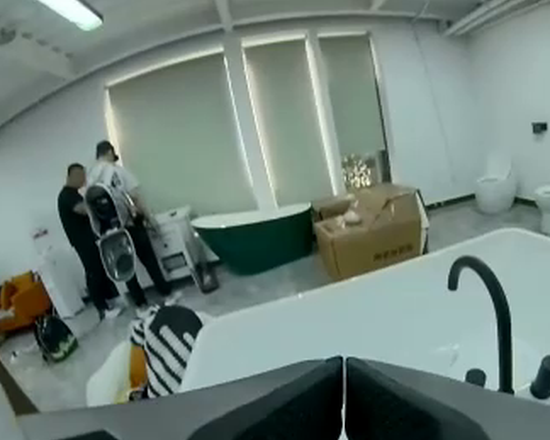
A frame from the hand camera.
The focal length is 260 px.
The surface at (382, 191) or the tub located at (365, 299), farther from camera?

The surface at (382, 191).

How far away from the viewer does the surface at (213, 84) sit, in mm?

3028 millimetres.

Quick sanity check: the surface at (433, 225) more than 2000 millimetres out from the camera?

Yes.

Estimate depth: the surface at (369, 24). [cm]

274.3 centimetres.

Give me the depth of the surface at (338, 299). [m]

0.926 metres.

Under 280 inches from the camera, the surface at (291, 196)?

Yes.

